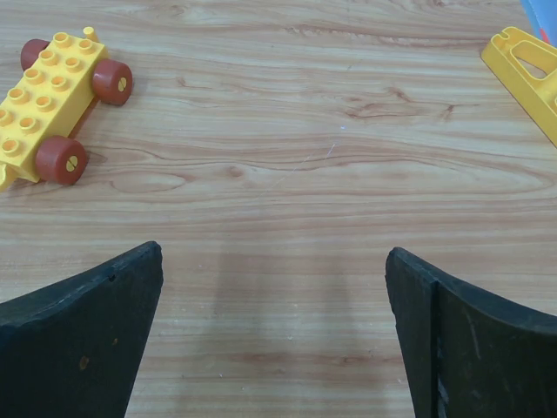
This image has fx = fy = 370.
How far away from the viewer does the surface at (311, 243) sit (centimetres)?
22.1 centimeters
Is it the surface at (431, 96) or the surface at (506, 241) that's farther from the camera?
the surface at (431, 96)
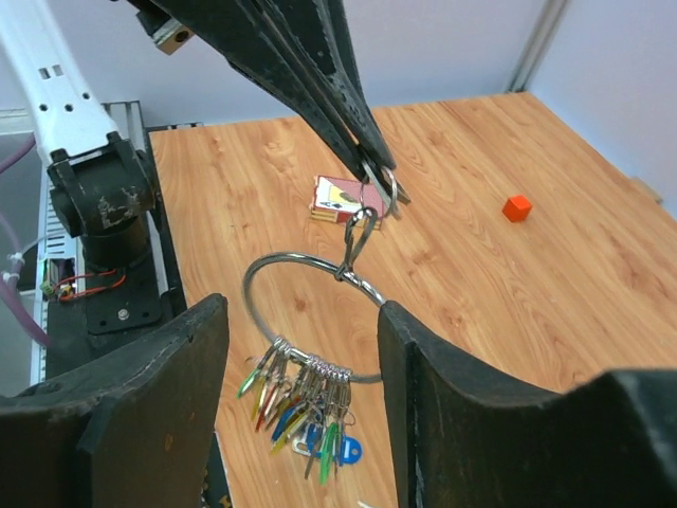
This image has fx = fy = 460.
How far away from the viewer does the surface at (540, 312) sit (centimetres)?
53.6 centimeters
Is it the surface at (83, 167) or the surface at (610, 314) that's farther from the camera?
the surface at (610, 314)
